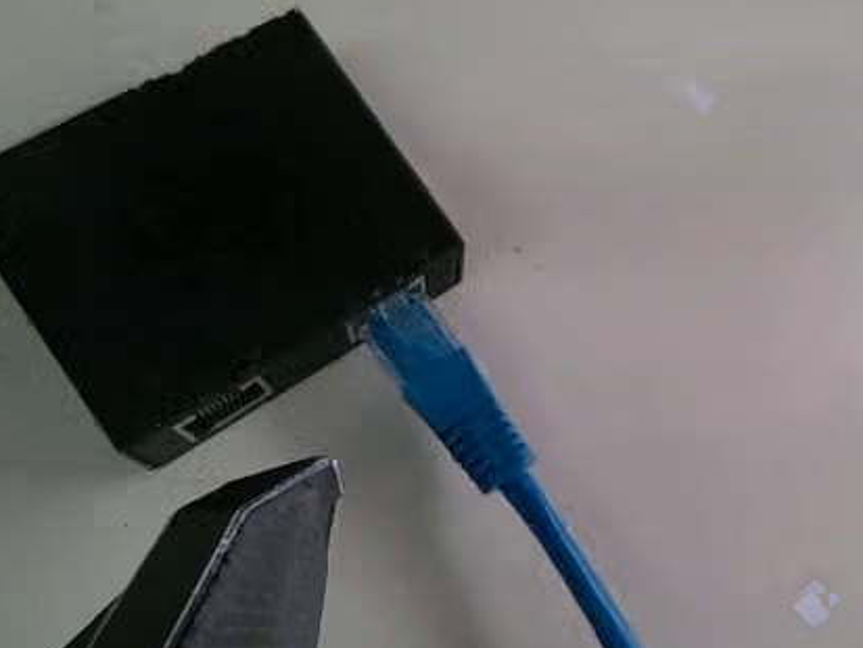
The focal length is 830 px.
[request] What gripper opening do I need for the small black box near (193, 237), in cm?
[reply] I'd say 6.0 cm.
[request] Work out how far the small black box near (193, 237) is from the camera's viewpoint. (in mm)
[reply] Around 125 mm.
